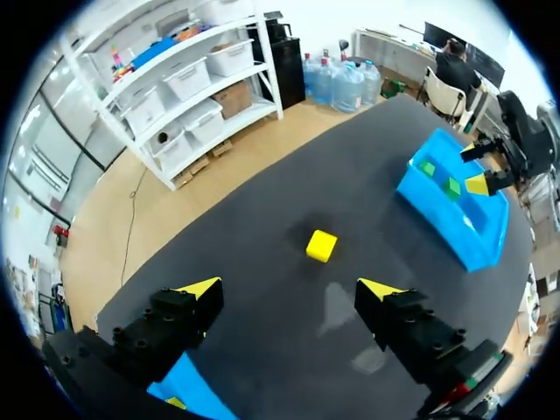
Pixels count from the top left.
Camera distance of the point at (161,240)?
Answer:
about 1.120 m
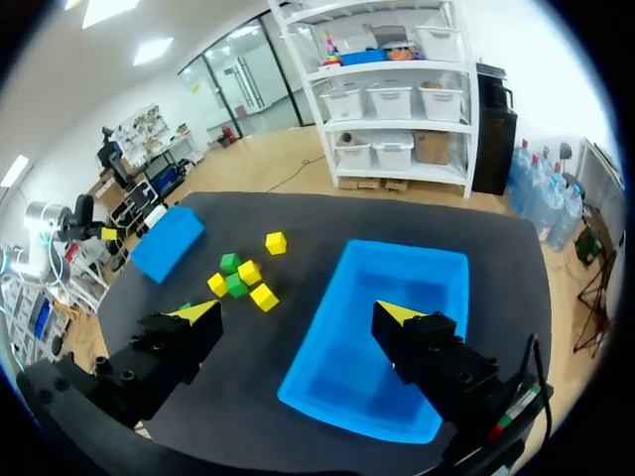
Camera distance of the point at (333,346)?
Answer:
about 0.255 m
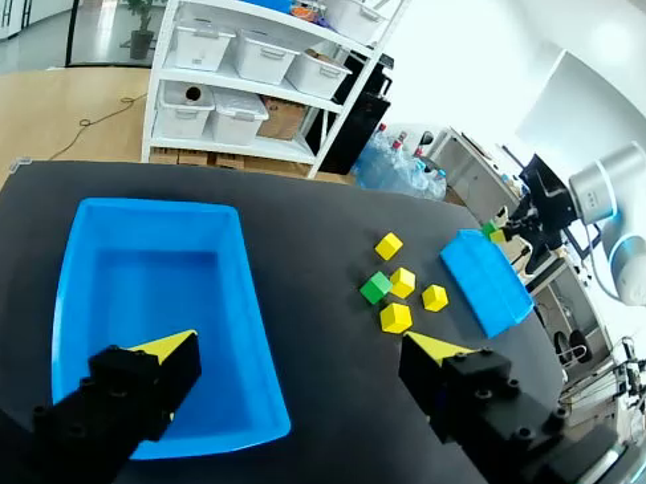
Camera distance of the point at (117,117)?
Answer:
about 1.389 m
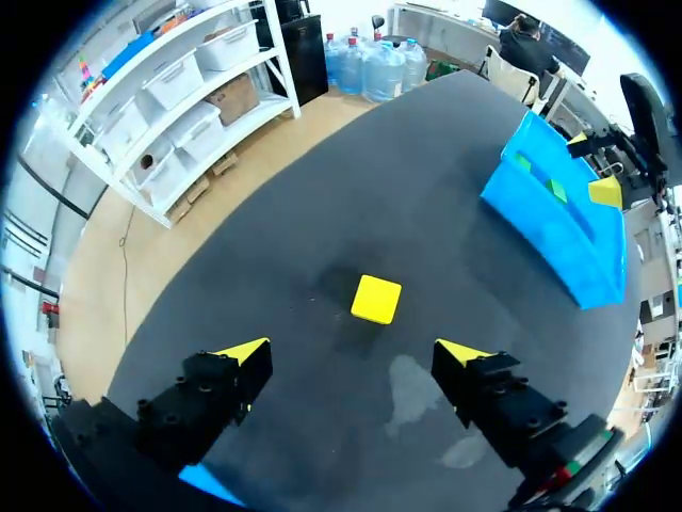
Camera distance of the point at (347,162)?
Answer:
about 0.237 m
